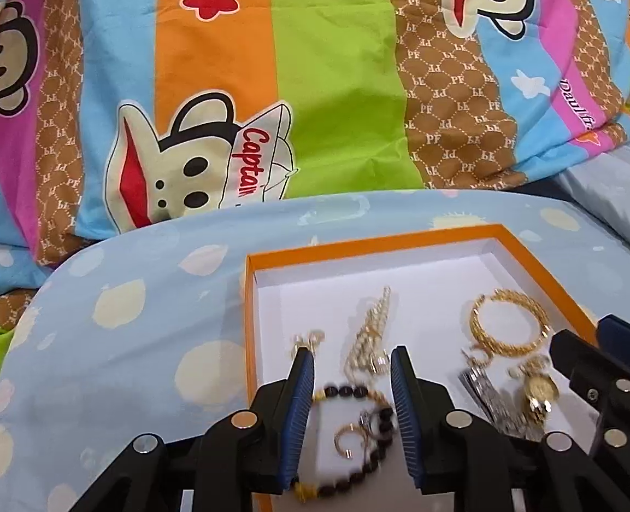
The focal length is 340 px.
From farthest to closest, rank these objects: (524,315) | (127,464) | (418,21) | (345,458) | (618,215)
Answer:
1. (418,21)
2. (618,215)
3. (524,315)
4. (345,458)
5. (127,464)

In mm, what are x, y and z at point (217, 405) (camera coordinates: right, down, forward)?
(-57, 84, 172)

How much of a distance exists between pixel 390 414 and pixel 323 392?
0.038 m

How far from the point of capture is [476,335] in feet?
0.642

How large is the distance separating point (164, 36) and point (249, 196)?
20.9 cm

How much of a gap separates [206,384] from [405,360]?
0.130 m

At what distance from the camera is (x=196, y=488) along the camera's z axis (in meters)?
0.053

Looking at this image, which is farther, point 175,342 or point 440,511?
point 175,342

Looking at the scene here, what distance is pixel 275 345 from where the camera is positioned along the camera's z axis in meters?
0.204

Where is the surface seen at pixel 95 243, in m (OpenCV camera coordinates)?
(-0.251, -0.016, 0.325)

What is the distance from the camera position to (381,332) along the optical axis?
19.8 cm

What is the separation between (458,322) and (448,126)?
0.868 feet

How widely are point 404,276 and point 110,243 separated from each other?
30.0cm

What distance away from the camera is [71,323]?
0.223 meters

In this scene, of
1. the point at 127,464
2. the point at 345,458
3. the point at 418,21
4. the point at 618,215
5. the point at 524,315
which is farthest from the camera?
the point at 418,21

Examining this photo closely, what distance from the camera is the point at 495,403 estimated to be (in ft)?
0.493

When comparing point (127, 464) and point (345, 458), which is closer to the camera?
point (127, 464)

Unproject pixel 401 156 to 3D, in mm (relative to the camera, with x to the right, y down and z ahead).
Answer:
(92, -109, 345)

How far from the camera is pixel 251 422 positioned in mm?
75

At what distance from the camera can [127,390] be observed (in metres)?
0.178

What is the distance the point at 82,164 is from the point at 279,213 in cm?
25.8

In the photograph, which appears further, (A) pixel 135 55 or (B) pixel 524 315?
(A) pixel 135 55

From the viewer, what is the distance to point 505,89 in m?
0.358
